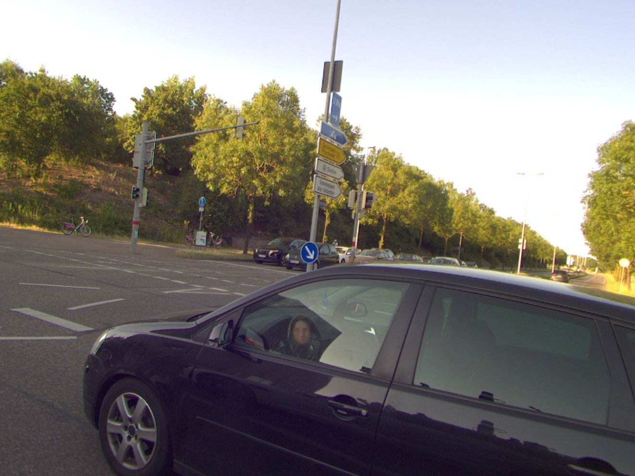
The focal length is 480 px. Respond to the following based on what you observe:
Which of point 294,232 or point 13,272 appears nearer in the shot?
point 13,272

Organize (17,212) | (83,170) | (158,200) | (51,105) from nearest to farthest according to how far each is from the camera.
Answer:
(17,212)
(51,105)
(83,170)
(158,200)

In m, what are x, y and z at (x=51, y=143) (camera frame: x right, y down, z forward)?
(-19.60, -6.75, 33.22)

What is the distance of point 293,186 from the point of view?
28753 mm

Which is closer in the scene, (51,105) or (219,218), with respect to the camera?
(51,105)

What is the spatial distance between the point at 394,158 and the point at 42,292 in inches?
1705

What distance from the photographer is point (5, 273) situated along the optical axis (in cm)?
964

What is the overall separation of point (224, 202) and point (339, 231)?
81.9ft

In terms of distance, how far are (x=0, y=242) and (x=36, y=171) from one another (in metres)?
15.8

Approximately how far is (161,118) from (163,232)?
1296cm

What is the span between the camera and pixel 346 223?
70743 millimetres

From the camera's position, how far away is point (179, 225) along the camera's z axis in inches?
1494

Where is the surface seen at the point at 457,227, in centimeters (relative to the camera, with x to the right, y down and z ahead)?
(1861, -141, 6618)

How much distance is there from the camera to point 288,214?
5262cm

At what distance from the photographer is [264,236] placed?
1930 inches

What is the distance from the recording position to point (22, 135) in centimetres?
3162

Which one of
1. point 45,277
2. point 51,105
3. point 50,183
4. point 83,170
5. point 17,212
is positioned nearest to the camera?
point 45,277

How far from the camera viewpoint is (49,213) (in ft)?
98.5

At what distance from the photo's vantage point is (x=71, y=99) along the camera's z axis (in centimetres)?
3373

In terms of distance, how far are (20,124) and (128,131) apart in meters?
12.1

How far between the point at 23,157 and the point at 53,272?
26.5 metres

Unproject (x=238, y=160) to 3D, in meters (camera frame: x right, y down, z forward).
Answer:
(-4.65, -4.37, 27.28)

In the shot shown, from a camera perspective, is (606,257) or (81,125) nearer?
(81,125)
